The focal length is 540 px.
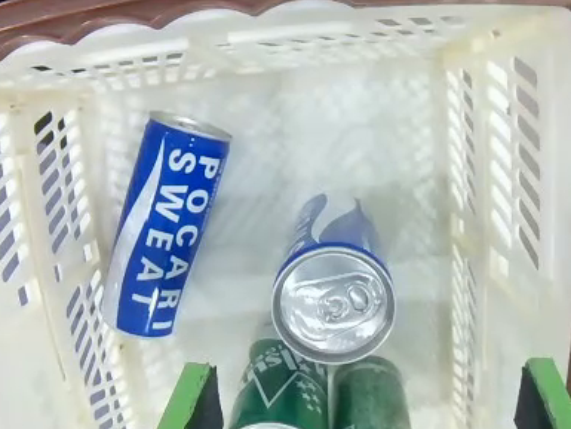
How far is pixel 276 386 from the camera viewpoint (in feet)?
0.841

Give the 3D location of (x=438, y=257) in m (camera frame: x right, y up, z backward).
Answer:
(0.099, -0.028, -0.339)

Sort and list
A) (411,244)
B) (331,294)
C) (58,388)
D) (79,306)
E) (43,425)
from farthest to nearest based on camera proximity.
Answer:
(411,244) > (79,306) > (58,388) > (43,425) > (331,294)

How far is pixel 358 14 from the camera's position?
14.4 centimetres

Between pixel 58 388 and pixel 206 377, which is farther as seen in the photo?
pixel 58 388

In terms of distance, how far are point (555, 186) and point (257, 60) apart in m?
0.180

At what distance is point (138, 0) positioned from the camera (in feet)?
0.422

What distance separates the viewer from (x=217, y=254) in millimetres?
352

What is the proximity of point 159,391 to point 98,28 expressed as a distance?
0.304 meters

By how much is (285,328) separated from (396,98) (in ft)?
0.555

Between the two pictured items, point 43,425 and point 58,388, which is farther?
point 58,388

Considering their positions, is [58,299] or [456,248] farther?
[456,248]

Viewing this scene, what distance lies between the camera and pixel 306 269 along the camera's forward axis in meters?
0.216

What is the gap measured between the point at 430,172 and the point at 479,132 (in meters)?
0.090

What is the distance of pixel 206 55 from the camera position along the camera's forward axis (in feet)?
0.794

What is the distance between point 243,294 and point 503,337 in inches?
7.16

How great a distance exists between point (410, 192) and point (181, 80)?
160 millimetres

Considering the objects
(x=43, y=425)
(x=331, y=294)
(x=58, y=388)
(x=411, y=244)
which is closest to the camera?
(x=331, y=294)

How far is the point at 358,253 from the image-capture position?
0.213 meters

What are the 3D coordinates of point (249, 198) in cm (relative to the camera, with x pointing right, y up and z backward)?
(-2.3, 1.0, -34.2)

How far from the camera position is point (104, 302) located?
318 millimetres

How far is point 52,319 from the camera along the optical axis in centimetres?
27.5

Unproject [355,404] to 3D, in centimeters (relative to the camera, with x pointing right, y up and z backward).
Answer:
(3.8, -10.8, -29.1)
